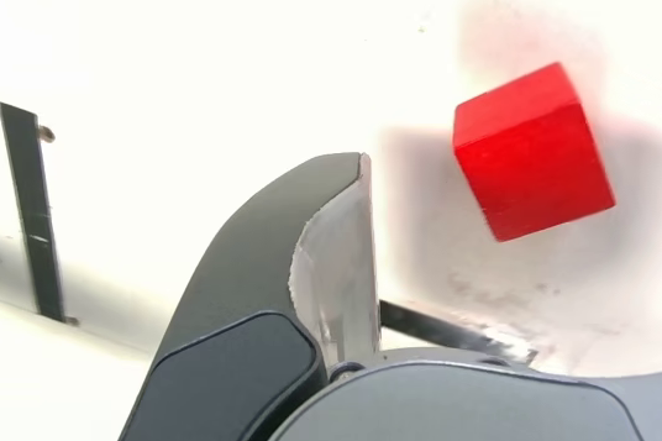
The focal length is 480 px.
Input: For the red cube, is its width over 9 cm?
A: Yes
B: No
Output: B: No
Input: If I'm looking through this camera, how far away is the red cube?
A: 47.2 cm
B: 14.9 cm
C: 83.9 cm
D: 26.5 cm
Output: B: 14.9 cm
